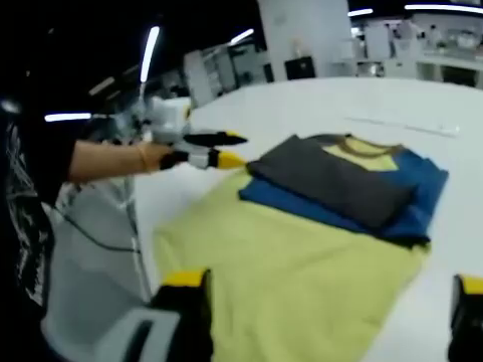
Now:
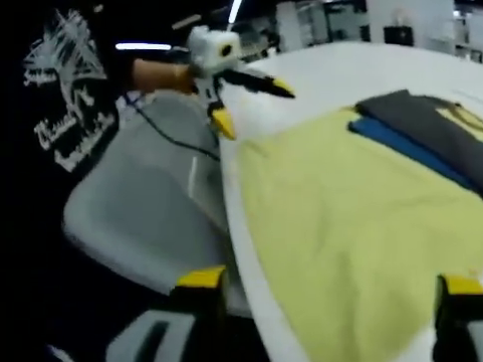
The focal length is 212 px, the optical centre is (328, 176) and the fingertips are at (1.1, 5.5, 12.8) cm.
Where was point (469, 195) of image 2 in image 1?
[361, 238]
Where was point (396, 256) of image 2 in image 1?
[295, 322]
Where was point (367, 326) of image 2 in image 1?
out of view
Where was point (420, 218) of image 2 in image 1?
[311, 279]
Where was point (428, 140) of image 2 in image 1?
[313, 190]
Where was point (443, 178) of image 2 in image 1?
[332, 228]
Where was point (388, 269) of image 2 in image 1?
[290, 336]
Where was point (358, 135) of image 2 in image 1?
[249, 202]
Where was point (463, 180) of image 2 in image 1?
[352, 224]
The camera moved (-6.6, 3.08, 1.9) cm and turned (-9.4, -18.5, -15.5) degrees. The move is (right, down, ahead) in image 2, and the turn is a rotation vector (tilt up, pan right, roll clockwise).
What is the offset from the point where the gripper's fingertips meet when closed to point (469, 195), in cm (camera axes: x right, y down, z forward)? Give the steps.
Same point in image 1: (361, 238)
Lens distortion: too large to triangulate
Depth ~ 20.4 cm
Right of the camera ~ 16.3 cm
Down from the camera ~ 2.2 cm
Offset = (right, down, depth) - fingertips = (16.3, 2.2, 20.4) - (1.1, 5.5, 12.8) = (15.2, -3.3, 7.6) cm
Between the fingers? no
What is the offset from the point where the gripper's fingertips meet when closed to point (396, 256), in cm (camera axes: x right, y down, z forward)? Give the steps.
Same point in image 1: (295, 322)
Lens distortion: too large to triangulate
Depth ~ 16.8 cm
Right of the camera ~ 5.9 cm
Down from the camera ~ 7.0 cm
Offset = (right, down, depth) - fingertips = (5.9, 7.0, 16.8) - (1.1, 5.5, 12.8) = (4.8, 1.5, 4.0) cm
Between the fingers? no
